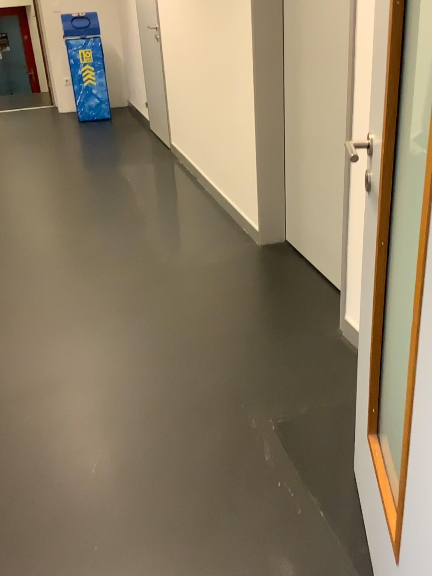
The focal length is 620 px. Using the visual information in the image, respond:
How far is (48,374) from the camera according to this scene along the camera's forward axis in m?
2.46

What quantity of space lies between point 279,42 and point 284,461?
81.3 inches

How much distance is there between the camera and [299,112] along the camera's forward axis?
2.98 m

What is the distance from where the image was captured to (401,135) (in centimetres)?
121

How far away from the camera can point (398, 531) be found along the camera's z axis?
119cm

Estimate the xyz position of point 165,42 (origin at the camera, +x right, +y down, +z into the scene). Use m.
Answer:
(-0.41, -1.98, 4.94)

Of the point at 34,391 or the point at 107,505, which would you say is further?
the point at 34,391

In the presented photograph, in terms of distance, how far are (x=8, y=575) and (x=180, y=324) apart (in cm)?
131

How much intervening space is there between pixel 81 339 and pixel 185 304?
516mm

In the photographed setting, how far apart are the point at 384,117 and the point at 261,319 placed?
156 centimetres

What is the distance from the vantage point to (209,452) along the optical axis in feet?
6.59

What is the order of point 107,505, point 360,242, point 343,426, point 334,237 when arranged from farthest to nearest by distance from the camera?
1. point 334,237
2. point 343,426
3. point 107,505
4. point 360,242

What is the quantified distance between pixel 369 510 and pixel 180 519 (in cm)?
53

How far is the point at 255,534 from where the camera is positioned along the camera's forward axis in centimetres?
170

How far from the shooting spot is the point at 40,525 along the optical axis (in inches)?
69.7

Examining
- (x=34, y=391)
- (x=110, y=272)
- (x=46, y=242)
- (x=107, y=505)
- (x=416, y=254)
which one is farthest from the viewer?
(x=46, y=242)

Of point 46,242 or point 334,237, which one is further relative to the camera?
point 46,242

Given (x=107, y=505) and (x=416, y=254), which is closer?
(x=416, y=254)

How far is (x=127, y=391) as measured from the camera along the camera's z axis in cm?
233

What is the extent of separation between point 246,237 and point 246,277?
571 millimetres

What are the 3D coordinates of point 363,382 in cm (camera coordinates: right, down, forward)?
(39, 25, 161)

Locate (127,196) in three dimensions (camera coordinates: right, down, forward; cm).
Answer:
(-63, -65, 440)

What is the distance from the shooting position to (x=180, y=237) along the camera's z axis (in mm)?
3663
